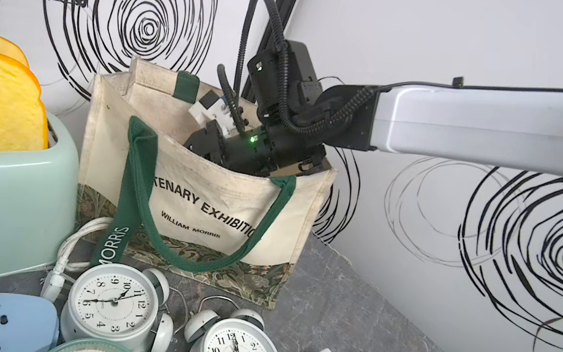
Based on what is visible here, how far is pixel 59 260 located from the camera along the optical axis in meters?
0.352

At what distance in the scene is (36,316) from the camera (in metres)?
0.293

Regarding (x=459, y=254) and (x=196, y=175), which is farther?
(x=459, y=254)

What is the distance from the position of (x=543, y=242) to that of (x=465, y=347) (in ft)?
0.730

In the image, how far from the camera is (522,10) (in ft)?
1.987

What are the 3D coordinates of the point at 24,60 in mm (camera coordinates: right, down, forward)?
(-274, -117, 324)

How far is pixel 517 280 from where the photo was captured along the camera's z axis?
63.3cm

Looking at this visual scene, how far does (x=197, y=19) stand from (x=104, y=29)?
0.612 ft

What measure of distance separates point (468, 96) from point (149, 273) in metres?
0.373

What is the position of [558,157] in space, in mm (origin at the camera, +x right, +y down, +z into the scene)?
(200, -9, 300)

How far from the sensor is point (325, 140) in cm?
36.8

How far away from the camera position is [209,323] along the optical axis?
385 mm

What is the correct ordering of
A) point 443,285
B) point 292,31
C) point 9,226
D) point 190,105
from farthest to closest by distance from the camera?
point 292,31, point 443,285, point 190,105, point 9,226

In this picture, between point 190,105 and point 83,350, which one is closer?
point 83,350

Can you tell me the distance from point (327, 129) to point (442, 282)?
48.2cm

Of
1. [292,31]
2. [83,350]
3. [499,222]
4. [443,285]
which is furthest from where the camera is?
[292,31]

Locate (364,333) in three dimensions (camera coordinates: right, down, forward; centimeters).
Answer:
(13.7, 25.4, 57.4)

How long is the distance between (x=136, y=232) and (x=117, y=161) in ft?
0.308

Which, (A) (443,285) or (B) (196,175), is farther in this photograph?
(A) (443,285)

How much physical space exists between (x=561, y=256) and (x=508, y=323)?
0.134 metres

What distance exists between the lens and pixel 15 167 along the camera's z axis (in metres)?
0.290

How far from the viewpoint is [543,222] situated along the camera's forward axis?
610 mm

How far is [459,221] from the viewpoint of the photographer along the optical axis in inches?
26.30
